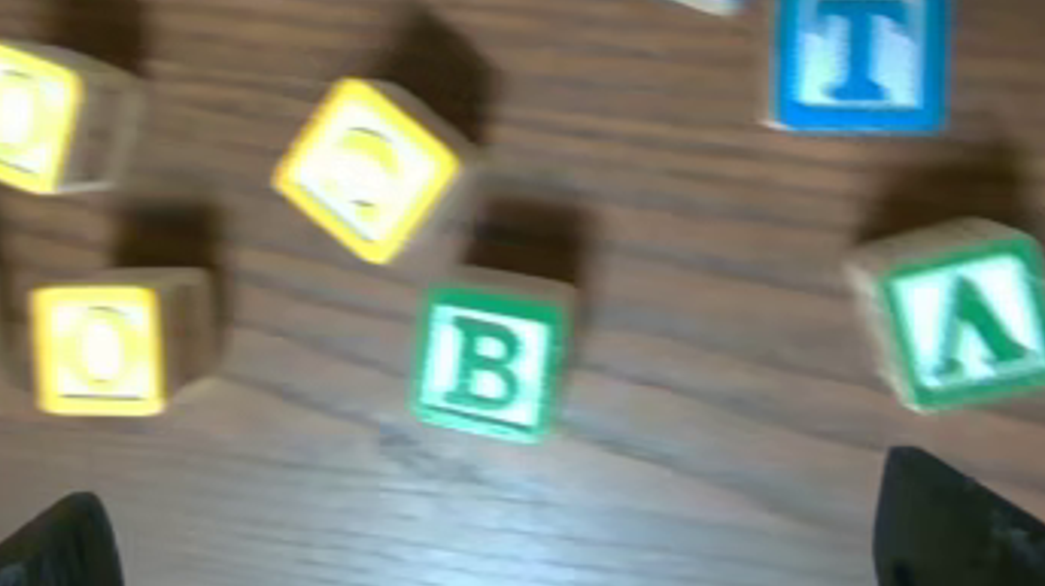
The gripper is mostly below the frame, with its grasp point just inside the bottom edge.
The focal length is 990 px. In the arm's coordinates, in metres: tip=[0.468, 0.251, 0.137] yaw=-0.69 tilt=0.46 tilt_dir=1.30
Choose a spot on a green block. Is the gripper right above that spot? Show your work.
Green block: at (493, 326)
Spot straight below the gripper: (590, 342)
Offset right in the picture ≈ -0.018 m
Offset up in the picture ≈ 0.007 m
Picture right, in the arm's axes = (cos(yaw), sin(yaw)) = (cos(-0.69), sin(-0.69)) = (0.771, -0.637)
Picture up, in the arm's axes = (-sin(yaw), cos(yaw)) = (0.637, 0.771)
Move = offset right × picture right + offset up × picture up = -0.018 × (0.771, -0.637) + 0.007 × (0.637, 0.771) = (-0.009, 0.017) m
Target = tip + move = (0.468, 0.251) + (-0.009, 0.017) = (0.459, 0.268) m
Length of the move = √((-0.009)² + 0.017²) = 0.019 m
Lined up (within 0.02 m)? 0.019 < 0.02, so yes
